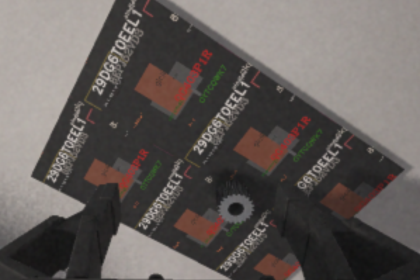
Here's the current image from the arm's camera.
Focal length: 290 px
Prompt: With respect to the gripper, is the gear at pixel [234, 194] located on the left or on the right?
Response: Right

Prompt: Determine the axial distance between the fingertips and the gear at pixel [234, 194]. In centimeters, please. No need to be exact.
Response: 3 cm

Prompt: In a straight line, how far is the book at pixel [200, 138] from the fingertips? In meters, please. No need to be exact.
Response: 0.06 m

